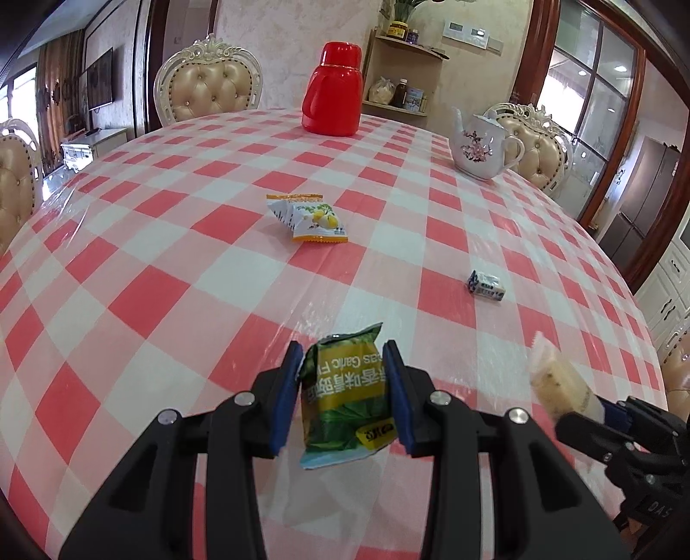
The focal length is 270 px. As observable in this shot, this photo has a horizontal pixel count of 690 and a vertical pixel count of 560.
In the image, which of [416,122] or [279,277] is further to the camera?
[416,122]

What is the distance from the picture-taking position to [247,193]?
0.290 meters

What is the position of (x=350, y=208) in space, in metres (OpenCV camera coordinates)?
(0.007, -0.086, 0.299)

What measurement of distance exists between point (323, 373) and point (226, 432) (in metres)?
0.045

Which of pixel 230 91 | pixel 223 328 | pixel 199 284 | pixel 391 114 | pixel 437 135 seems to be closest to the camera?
pixel 223 328

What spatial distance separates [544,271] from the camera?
11.58 inches

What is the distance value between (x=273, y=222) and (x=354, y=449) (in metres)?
0.221

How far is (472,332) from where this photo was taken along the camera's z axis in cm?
19.7

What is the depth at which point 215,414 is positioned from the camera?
68 millimetres

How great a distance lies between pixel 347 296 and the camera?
20.2 centimetres

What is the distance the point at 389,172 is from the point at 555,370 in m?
0.394

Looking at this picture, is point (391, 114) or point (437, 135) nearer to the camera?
point (437, 135)

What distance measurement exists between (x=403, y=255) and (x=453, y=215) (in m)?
0.150

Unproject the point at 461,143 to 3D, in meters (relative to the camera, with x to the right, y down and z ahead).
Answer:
(0.259, -0.310, 0.489)

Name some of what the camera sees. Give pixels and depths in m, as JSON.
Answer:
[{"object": "small blue packet", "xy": [485, 288], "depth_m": 0.224}, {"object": "green packet", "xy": [345, 392], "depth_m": 0.094}, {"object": "tablecloth", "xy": [172, 258], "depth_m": 0.197}]

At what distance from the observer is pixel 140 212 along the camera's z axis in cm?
23.7

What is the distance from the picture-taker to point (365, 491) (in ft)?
0.348

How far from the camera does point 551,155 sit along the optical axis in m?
0.881
